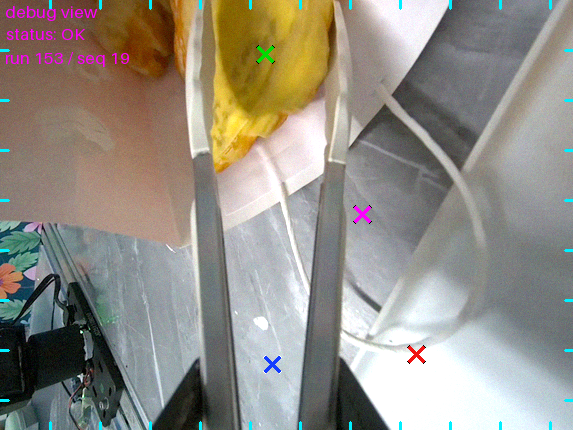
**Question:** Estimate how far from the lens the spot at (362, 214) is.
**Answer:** 15.8 centimeters

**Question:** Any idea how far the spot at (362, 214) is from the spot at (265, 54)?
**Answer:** 9.1 centimeters

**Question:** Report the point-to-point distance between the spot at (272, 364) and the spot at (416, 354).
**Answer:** 9.7 centimeters

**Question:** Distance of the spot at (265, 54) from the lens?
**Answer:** 13.0 centimeters

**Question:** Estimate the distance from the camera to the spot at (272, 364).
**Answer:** 19.7 centimeters

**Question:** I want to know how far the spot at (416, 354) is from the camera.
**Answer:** 14.0 centimeters

